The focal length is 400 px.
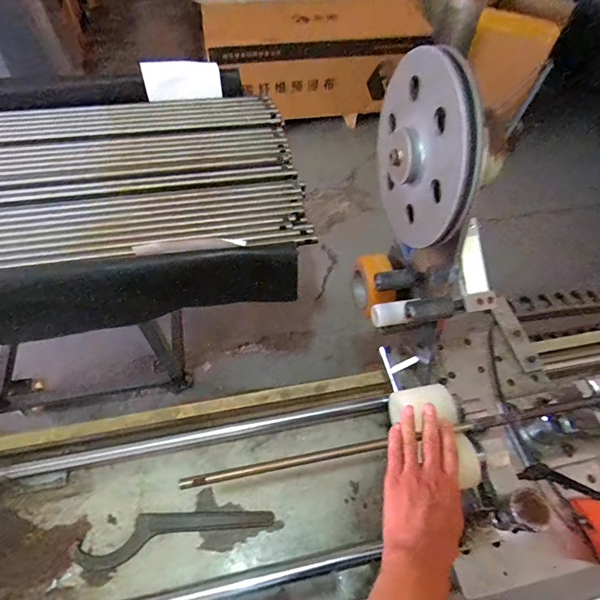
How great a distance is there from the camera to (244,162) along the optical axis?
3.508 feet

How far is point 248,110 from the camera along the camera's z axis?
1.174m

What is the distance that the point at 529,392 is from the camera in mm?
738

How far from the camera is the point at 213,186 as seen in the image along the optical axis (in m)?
1.033

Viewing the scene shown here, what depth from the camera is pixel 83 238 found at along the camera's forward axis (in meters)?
0.886

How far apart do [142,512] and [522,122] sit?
79.9 cm

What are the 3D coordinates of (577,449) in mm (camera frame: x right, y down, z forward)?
(473, 255, 674)

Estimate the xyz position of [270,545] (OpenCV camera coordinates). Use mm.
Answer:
(-49, 412, 664)

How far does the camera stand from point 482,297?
535 millimetres

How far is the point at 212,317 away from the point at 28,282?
2.730ft

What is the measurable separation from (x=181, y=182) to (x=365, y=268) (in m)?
0.589

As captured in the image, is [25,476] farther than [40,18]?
No

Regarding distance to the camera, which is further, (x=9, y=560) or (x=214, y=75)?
(x=214, y=75)

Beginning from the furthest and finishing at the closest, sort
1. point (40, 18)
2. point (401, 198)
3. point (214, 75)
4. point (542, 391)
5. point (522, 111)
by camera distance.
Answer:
point (40, 18) > point (214, 75) > point (542, 391) > point (401, 198) > point (522, 111)

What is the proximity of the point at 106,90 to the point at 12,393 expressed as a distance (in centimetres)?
181.6

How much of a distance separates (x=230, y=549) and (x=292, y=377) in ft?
3.402

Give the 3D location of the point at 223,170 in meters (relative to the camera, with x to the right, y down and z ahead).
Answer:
(-0.206, -0.348, 1.063)

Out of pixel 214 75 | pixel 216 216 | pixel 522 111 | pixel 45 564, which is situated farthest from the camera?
pixel 214 75

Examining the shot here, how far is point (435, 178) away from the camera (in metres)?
0.461

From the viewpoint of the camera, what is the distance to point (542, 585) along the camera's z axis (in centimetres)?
57.2

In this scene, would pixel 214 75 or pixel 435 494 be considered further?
pixel 214 75

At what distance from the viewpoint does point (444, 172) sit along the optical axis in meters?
0.438

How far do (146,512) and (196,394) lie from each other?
0.874m
